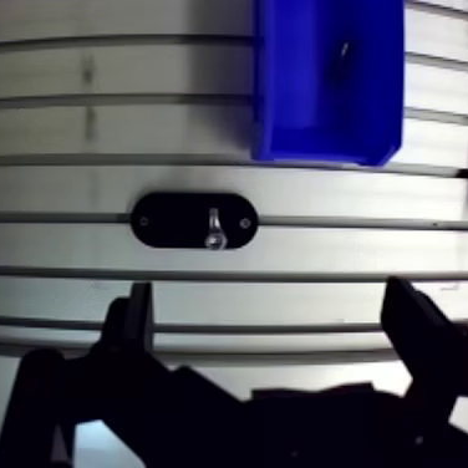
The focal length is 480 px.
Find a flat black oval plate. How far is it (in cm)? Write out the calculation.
Position in the image: (164, 222)
Opposite edges: (130, 220), (259, 220)
Size in pixels = 259 - 130 = 129 px
Physical size ≈ 10.6 cm
Depth = focal length × physical size / size in pixels = 480 × 10.6 / 129 = 39.4 cm
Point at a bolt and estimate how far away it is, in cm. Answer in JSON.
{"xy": [213, 228], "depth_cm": 37.2}
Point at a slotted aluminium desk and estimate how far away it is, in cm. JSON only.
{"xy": [98, 123], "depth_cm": 38.1}
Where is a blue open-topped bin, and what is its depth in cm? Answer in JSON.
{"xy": [321, 142], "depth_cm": 36.2}
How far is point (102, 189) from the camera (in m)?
0.394
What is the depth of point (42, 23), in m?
0.361
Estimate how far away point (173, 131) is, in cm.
38.3
